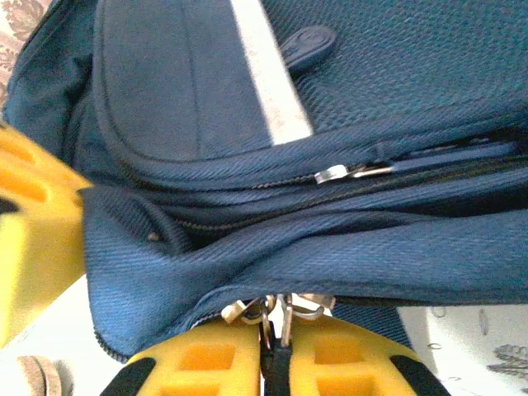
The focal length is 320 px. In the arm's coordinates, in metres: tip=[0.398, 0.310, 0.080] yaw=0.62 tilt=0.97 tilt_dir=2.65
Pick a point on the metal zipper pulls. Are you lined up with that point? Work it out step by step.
Metal zipper pulls: pixel (289, 306)
Where the gripper would land if it went straight down: (270, 320)
Offset right in the picture ≈ 0.016 m
Offset up in the picture ≈ 0.002 m
Picture right, in the arm's axes = (cos(yaw), sin(yaw)) = (cos(0.62), sin(0.62)) = (0.814, 0.581)
Picture up, in the arm's axes = (-sin(yaw), cos(yaw)) = (-0.581, 0.814)
Move = offset right × picture right + offset up × picture up = 0.016 × (0.814, 0.581) + 0.002 × (-0.581, 0.814) = (0.012, 0.011) m
New position = tip + move = (0.398, 0.310) + (0.012, 0.011) = (0.410, 0.321) m
Length of the move = √(0.012² + 0.011²) = 0.016 m
Lined up (within 0.02 m)? 0.016 < 0.02, so yes
